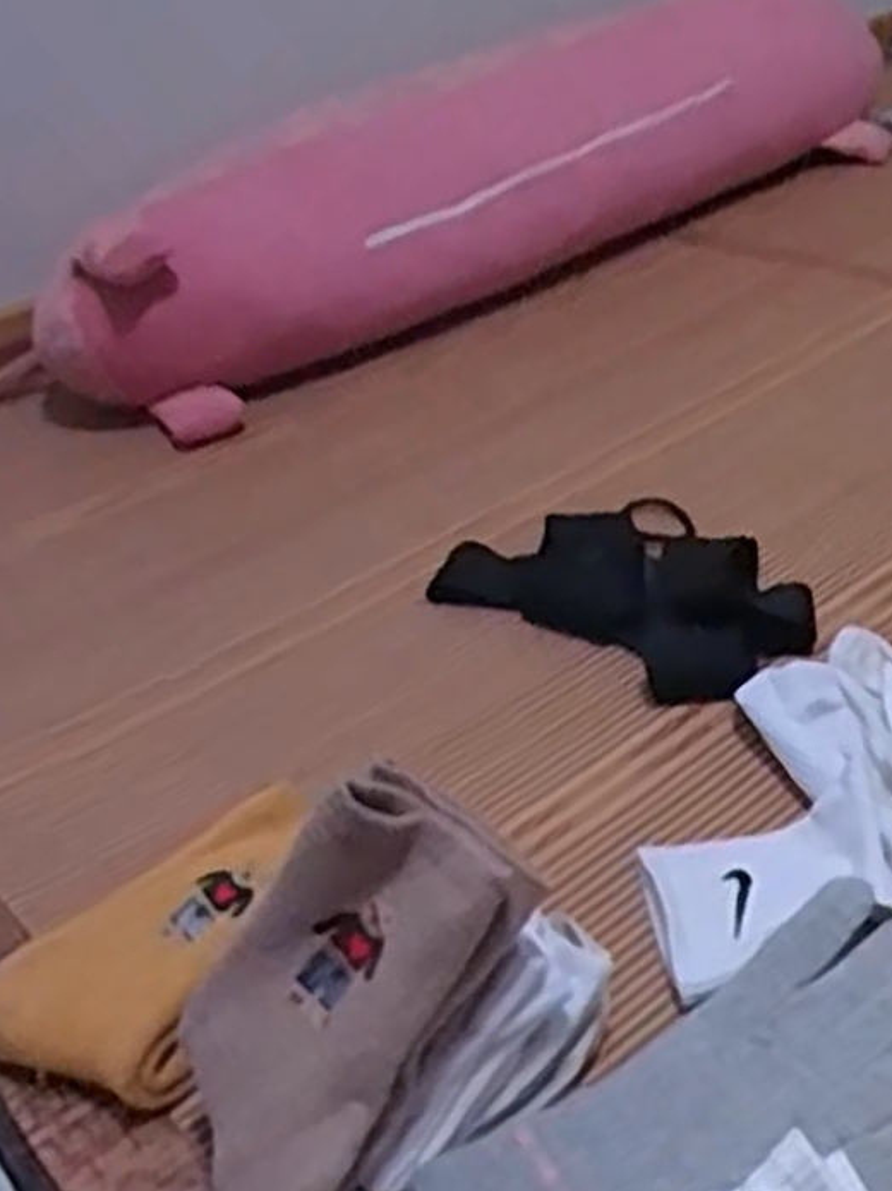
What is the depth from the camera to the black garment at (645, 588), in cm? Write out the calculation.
Opposite edges: (426, 591), (815, 642)
Physical span parallel to the image plane: about 22.8 cm
Apparent span = sqrt((815 - 426)^2 + (642 - 591)^2) = 392 px
Focal length: about 1350 px
Distance from the camera = focal length * physical span / apparent span = 1350 * 22.8 / 392 = 78.5 cm
